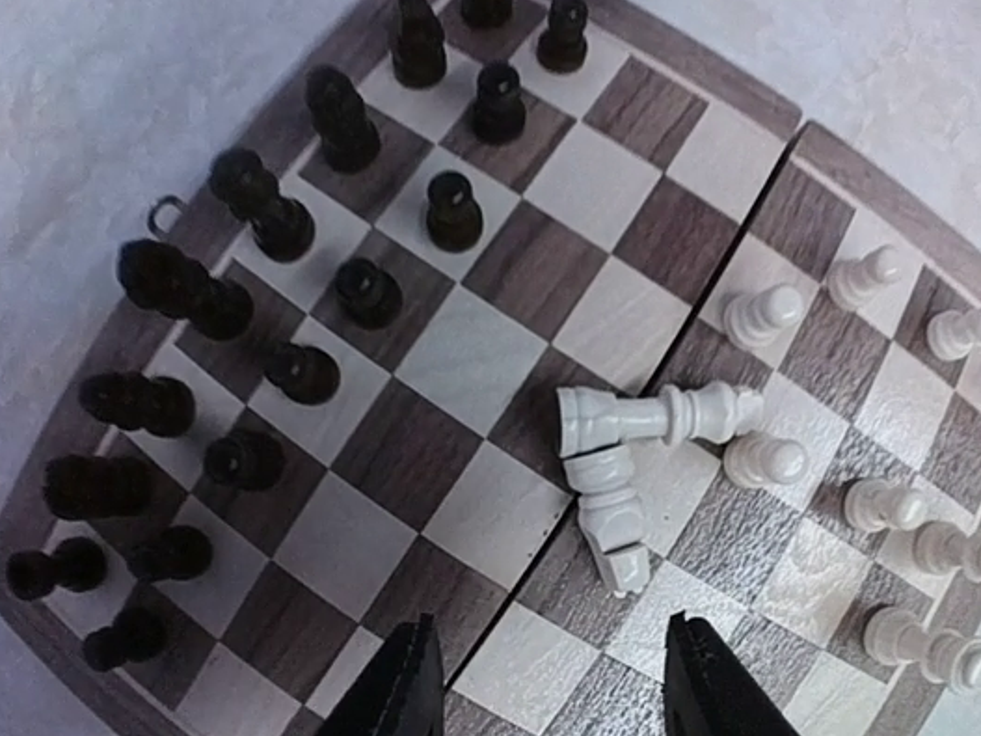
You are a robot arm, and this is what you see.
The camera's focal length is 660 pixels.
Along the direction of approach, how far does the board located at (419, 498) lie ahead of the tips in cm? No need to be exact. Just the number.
7
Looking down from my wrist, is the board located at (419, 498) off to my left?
Yes.
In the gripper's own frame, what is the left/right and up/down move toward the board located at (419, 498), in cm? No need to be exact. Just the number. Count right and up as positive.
-3, -3
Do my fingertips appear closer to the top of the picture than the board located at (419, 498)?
No.
